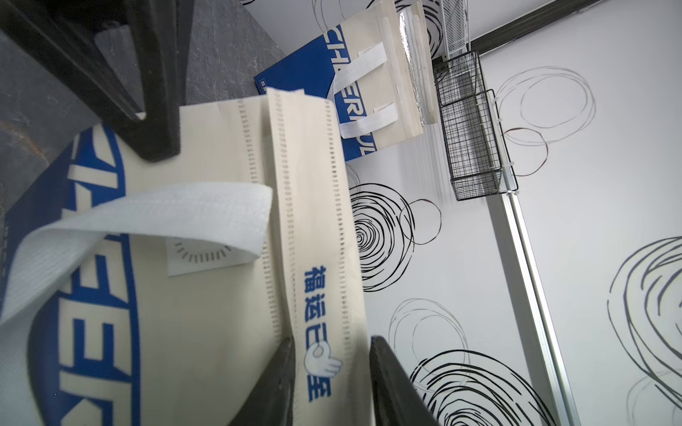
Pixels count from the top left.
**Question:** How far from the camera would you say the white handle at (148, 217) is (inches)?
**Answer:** 3.2 in

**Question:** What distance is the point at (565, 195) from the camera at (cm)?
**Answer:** 53.0 cm

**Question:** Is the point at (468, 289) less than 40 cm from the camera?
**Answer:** No

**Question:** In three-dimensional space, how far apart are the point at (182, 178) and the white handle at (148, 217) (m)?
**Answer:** 0.023 m

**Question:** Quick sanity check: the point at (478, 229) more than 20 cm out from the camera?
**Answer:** Yes

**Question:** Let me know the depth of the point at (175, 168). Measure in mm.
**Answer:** 100 mm

